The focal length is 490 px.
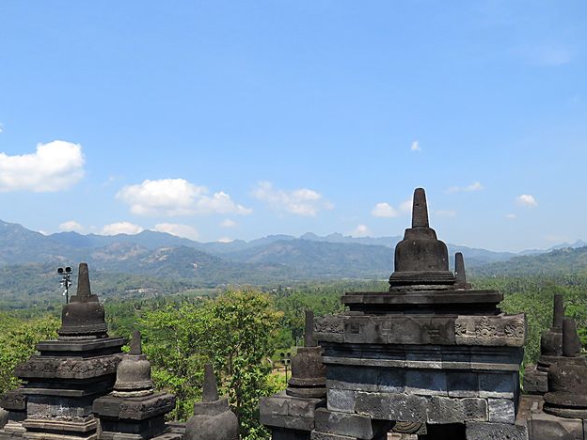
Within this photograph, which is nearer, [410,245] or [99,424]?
[410,245]

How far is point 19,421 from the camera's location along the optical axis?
983 centimetres

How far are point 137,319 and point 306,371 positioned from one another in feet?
96.3

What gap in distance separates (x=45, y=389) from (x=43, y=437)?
2.85ft

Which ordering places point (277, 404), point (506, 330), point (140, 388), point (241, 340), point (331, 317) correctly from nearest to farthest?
point (506, 330) → point (331, 317) → point (277, 404) → point (140, 388) → point (241, 340)

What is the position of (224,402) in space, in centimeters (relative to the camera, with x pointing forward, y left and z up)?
(806, 113, -300)

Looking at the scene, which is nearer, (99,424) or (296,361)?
(296,361)

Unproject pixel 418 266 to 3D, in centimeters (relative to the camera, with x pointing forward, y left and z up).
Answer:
(618, -157, -60)

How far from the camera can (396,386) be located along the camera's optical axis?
533 cm

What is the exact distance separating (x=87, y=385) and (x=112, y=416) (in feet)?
3.36

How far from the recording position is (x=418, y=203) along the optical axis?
21.3ft

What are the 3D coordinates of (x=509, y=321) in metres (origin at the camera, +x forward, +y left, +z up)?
(4.84, -2.14, -1.01)

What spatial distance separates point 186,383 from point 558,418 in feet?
85.0

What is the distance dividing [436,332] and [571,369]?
3.60 meters

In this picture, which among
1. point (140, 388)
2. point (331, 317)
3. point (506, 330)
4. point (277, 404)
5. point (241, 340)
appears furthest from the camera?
point (241, 340)

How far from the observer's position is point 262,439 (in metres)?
25.8

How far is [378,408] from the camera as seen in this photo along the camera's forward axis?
5395 mm

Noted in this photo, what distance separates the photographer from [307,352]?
7178 mm

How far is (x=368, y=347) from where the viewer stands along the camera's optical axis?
5.51 meters

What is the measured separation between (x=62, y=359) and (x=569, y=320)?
9.02m

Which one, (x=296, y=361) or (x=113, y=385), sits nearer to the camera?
(x=296, y=361)

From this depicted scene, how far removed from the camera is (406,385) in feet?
17.3

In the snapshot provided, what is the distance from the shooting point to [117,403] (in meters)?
8.30
